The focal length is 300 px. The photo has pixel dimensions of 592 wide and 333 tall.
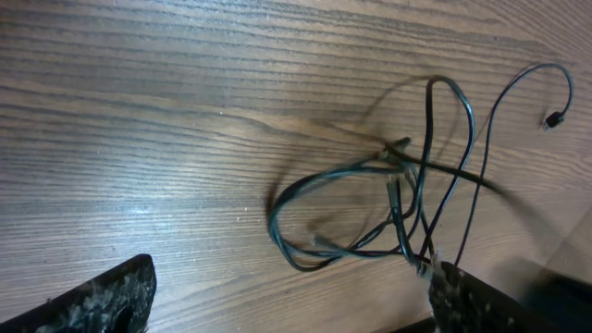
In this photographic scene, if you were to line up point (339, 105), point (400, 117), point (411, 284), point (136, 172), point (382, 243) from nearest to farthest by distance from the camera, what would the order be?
point (136, 172), point (339, 105), point (400, 117), point (382, 243), point (411, 284)

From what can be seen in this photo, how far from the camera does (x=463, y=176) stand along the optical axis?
1.272 feet

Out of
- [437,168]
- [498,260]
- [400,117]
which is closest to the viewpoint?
[400,117]

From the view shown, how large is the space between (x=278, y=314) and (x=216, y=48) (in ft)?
0.97

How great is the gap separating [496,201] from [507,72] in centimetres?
22.9

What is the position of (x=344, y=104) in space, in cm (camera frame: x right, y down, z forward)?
(3.9, -5.1, 24.7)

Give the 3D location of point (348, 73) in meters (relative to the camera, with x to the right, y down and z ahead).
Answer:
(0.040, -0.073, 0.234)

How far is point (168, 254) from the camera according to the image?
0.786 feet

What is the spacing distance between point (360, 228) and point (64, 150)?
0.28 meters

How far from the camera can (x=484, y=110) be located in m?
0.34

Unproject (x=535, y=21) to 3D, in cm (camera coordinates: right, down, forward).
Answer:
(24.5, -15.0, 30.6)

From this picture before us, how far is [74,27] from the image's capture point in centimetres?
14.9

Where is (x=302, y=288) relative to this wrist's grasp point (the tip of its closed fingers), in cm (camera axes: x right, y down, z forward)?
(0.8, 10.5, 25.0)

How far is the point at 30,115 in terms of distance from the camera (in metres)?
0.16

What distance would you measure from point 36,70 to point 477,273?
2.328 ft

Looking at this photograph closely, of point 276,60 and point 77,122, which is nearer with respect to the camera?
point 77,122

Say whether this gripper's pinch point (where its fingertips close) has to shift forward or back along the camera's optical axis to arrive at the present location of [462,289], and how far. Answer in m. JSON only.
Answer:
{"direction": "back", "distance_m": 0.017}

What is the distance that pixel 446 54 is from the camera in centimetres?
27.1

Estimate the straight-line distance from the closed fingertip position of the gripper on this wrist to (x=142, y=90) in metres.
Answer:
0.14

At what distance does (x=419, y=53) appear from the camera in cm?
25.7

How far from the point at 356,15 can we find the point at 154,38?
0.445 ft

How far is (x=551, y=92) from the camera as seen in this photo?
0.39 meters

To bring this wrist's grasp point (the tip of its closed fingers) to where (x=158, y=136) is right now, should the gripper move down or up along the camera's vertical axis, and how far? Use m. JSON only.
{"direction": "up", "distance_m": 0.053}

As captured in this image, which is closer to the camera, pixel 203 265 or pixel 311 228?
pixel 203 265

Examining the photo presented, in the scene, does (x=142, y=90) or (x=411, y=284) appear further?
(x=411, y=284)

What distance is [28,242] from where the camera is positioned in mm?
187
